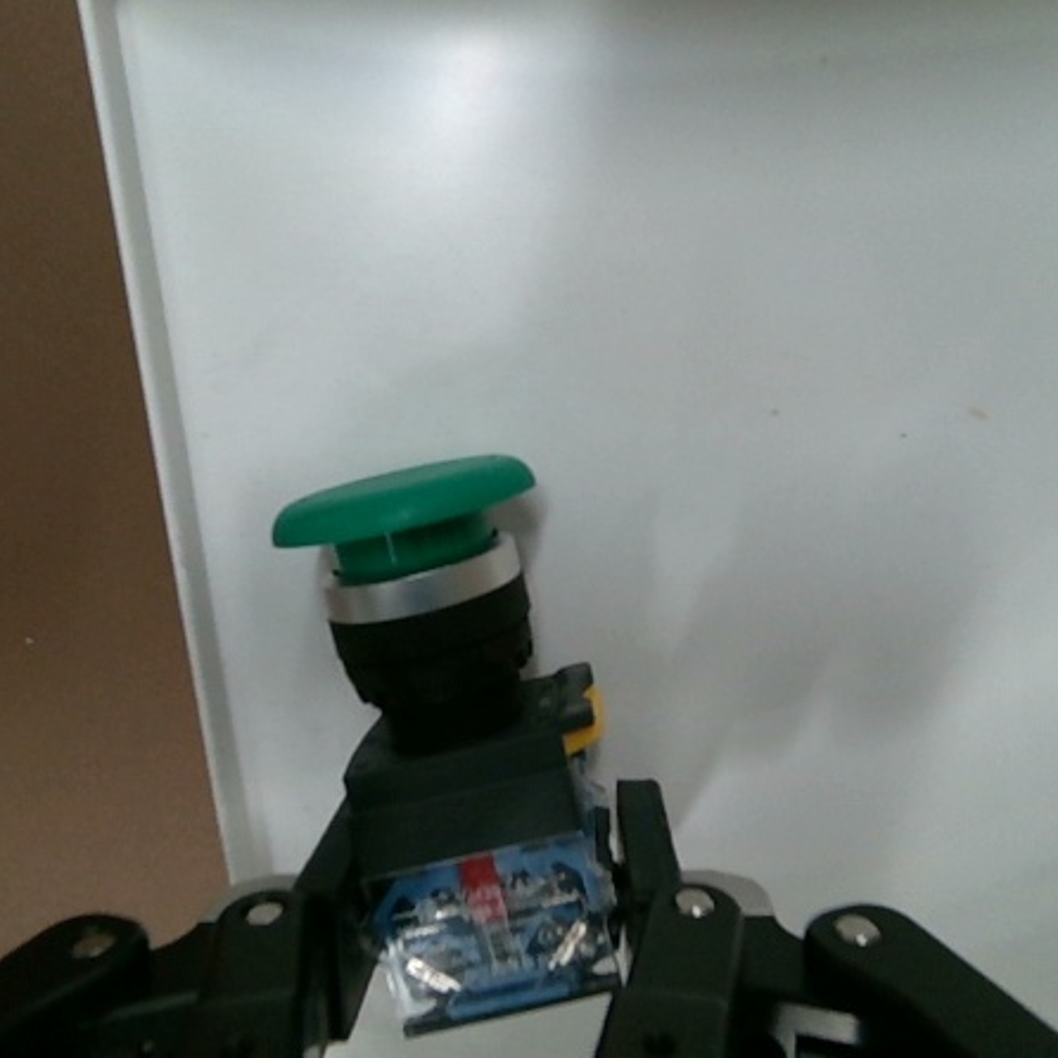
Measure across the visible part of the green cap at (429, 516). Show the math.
Actual size: about 3.4 cm
Edge pixels: (304, 547), (523, 493)
Size in the image = sqrt((523 - 304)^2 + (547 - 493)^2) = 226 px
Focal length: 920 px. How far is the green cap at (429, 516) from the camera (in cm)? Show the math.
Distance = focal length * actual size / size in the image = 920 * 3.4 / 226 = 13.8 cm
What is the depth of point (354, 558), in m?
0.137
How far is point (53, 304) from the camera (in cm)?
19.7
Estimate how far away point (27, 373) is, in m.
0.200
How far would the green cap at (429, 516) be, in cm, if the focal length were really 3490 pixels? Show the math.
Distance = focal length * actual size / size in the image = 3490 * 3.4 / 226 = 52.5 cm
